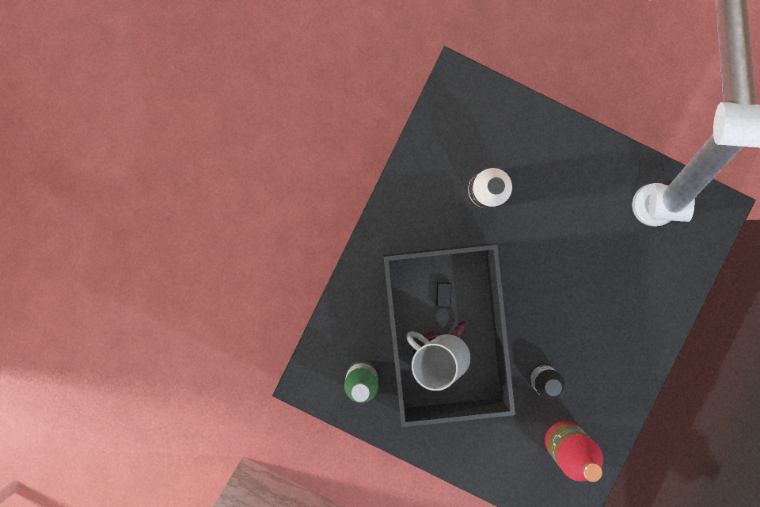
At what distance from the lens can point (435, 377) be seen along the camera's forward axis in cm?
217.9

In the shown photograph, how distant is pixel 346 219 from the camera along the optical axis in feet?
9.517

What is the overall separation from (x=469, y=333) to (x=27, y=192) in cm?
122.1

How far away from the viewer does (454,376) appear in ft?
6.858

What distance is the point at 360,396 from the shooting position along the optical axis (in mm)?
2061

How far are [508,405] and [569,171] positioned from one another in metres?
0.465

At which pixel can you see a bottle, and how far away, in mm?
[490,188], 2083 mm

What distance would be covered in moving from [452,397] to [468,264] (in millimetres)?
253

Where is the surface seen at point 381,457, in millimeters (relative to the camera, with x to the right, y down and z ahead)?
(3, 490, 2912)

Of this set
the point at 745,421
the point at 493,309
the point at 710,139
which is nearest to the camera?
the point at 710,139

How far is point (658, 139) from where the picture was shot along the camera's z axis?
9.506ft

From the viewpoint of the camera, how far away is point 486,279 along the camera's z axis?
2285 millimetres

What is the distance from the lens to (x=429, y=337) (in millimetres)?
2194

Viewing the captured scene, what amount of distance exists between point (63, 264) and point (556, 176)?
4.147 ft

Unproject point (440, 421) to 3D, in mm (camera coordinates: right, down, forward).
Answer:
(106, 295, 2123)

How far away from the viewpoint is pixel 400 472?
114.67 inches

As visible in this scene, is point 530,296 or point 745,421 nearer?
point 745,421

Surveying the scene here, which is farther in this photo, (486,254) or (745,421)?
(486,254)
